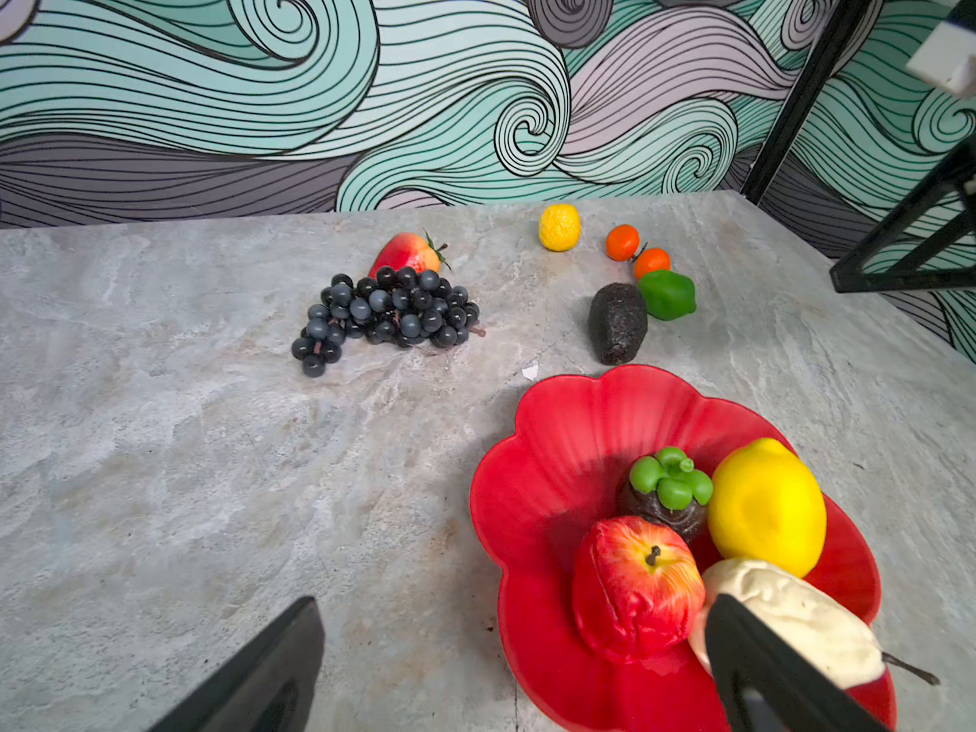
Locate the red apple near x=638, y=590 first; is the strawberry near x=406, y=250 on its left or right side in the image? Format: JSON
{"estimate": "left"}
Toward which side of the frame must the avocado near x=617, y=321 be moved to get to the strawberry near x=406, y=250? Say left or right. Format: JSON
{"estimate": "left"}
Would the gripper fingertips overshoot the avocado near x=617, y=321 given a forward move of 10 cm? Format: JSON
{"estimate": false}
In this photo, which way must the red apple near x=638, y=590 travel vertically to reach the avocado near x=617, y=321: up or down? Format: JSON
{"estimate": "up"}
Which way, closer to the camera or farther from it, must the avocado near x=617, y=321 be carried to arrive at the red apple near x=638, y=590? Format: JSON
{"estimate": "closer"}
Okay, so there's the strawberry near x=406, y=250. Is the red apple near x=638, y=590 closer to the camera than that, or farther? Format: JSON
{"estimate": "closer"}
In the wrist camera image, which vertical direction is the strawberry near x=406, y=250 from the red apple near x=638, y=590? Reply with down or up. Format: JSON
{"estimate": "up"}
